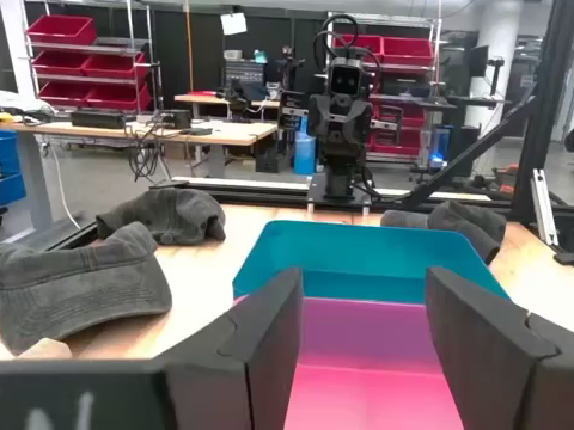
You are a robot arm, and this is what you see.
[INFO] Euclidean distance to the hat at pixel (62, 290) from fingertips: 38.2 cm.
